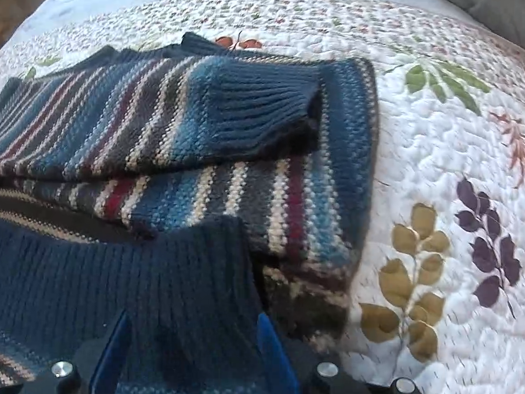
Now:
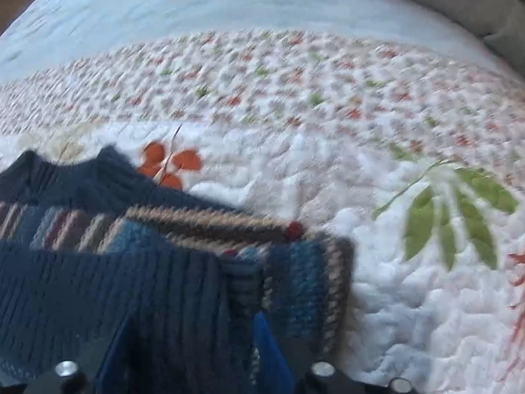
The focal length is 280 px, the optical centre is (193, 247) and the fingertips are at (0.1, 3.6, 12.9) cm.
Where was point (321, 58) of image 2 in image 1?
[339, 5]
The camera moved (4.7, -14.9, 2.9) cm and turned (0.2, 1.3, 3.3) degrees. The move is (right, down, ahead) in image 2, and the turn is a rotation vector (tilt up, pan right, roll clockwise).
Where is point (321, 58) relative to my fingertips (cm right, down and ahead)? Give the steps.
In image 1: (339, 5)
Lens distortion: too large to triangulate
Estimated depth ≈ 19.7 cm
Right of the camera ≈ 12.0 cm
Down from the camera ≈ -17.6 cm
From the fingertips = (right, down, depth) - fingertips = (12.0, -17.6, 19.7) - (0.1, 3.6, 12.9) = (11.9, -21.2, 6.8) cm
Between the fingers? no
